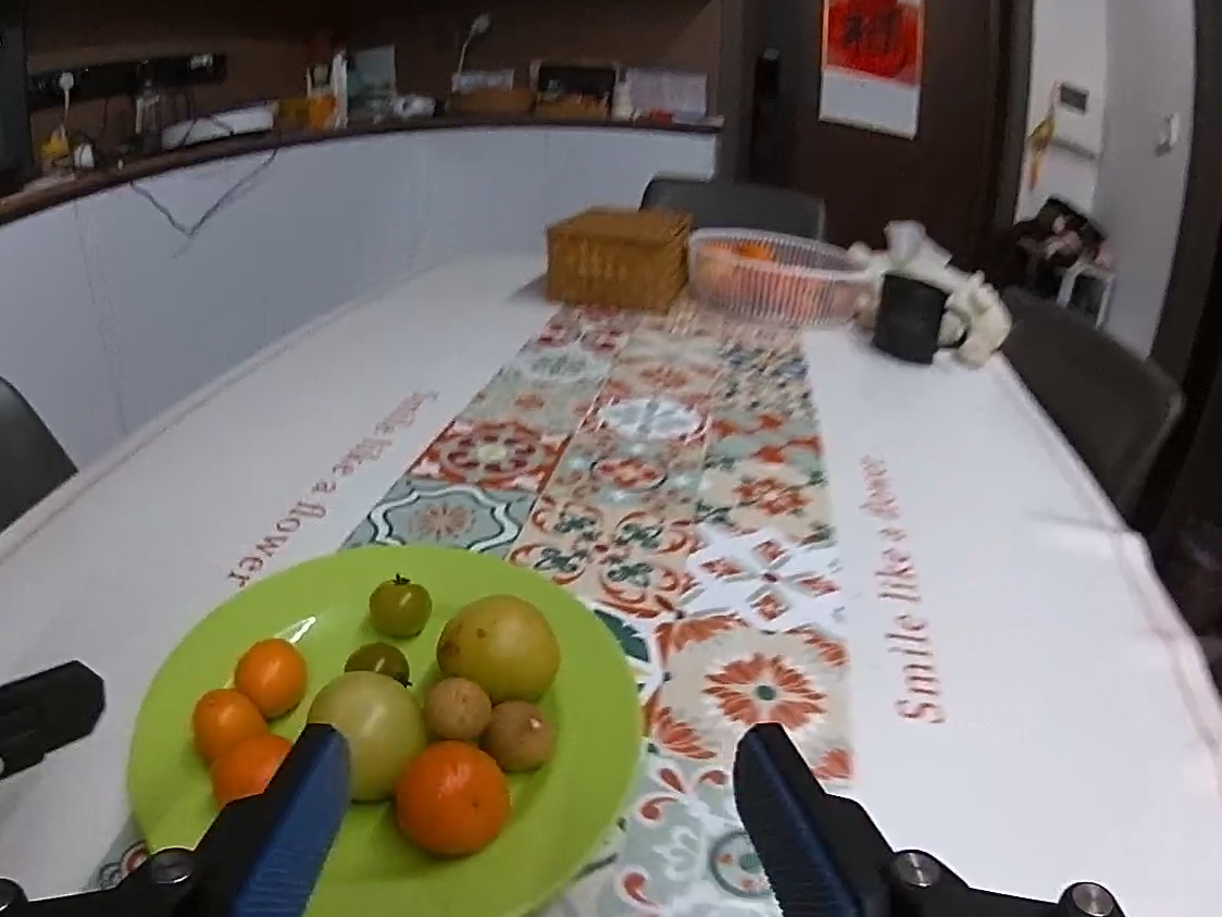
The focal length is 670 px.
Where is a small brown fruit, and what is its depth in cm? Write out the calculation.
Location: (518, 735)
Opposite edges: (494, 709), (543, 763)
Apparent size = sqrt((543 - 494)^2 + (763 - 709)^2) = 73 px
Physical size ≈ 2.8 cm
Distance = focal length * physical size / apparent size = 670 * 2.8 / 73 = 25.7 cm
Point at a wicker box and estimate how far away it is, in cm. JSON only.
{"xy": [608, 255], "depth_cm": 74.6}
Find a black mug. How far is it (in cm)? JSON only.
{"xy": [910, 313], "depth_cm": 65.0}
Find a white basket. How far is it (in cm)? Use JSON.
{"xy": [759, 274], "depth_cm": 72.7}
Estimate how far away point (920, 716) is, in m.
0.28
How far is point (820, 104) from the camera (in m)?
1.67
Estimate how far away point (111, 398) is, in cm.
97.4
